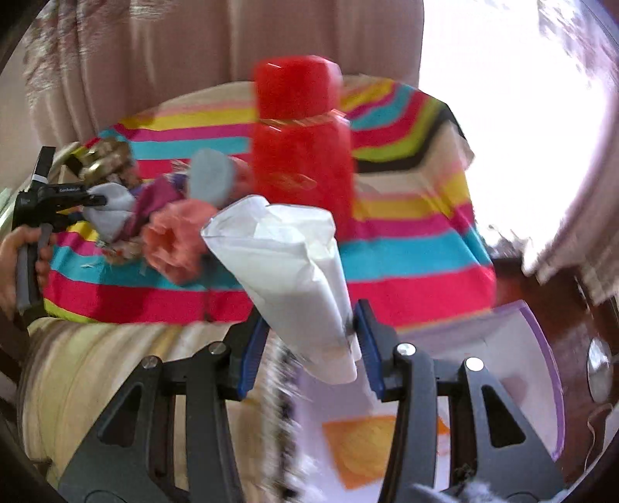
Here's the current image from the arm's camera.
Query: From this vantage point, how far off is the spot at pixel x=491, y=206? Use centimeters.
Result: ~81.5 cm
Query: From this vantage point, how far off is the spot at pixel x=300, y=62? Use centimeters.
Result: ~16.9 cm
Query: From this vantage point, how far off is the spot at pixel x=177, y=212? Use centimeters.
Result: ~25.0 cm
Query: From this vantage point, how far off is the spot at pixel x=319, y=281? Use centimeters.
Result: ~8.0 cm
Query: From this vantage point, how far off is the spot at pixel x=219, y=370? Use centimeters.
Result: ~6.8 cm
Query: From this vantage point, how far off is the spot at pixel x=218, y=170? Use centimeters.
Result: ~34.3 cm
